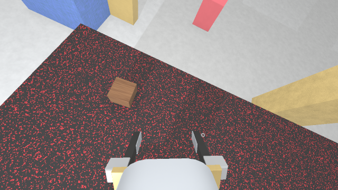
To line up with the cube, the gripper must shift left.
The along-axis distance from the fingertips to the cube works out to 0.14 metres.
